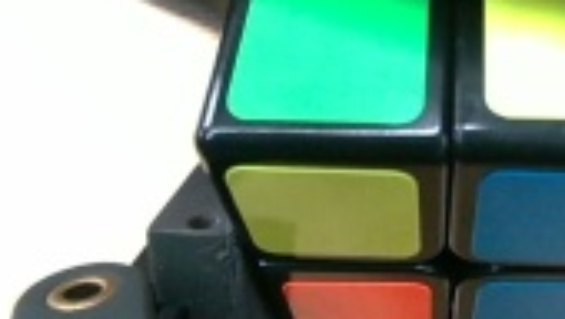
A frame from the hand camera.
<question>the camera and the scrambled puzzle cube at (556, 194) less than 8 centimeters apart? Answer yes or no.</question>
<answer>Yes.</answer>
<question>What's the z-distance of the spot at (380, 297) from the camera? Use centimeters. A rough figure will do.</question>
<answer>8 centimeters.</answer>
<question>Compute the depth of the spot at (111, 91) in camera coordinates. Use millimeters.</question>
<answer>198 millimeters.</answer>
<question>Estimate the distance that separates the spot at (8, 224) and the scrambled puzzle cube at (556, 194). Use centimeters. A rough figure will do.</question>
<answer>15 centimeters.</answer>
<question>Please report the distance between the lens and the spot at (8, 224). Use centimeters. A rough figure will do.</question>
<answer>19 centimeters.</answer>
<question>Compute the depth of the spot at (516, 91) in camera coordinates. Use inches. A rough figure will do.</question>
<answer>2 inches.</answer>
